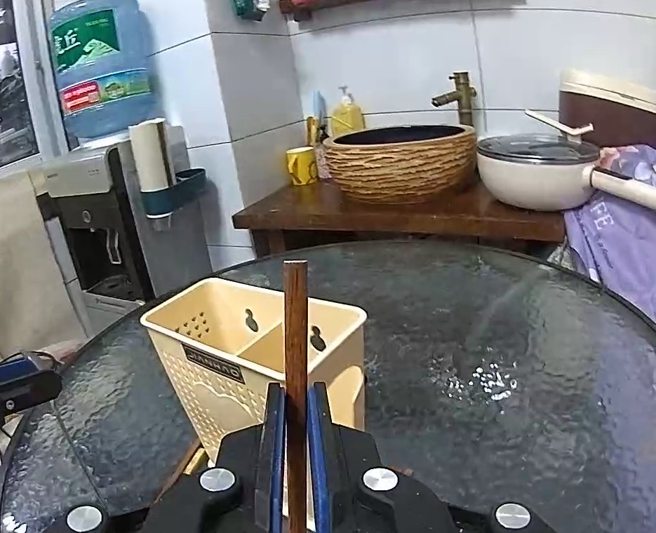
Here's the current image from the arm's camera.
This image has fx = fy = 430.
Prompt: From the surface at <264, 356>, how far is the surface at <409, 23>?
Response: 1181 millimeters

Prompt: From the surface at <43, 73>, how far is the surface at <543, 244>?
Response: 1424 millimeters

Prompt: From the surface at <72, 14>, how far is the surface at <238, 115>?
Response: 538 millimeters

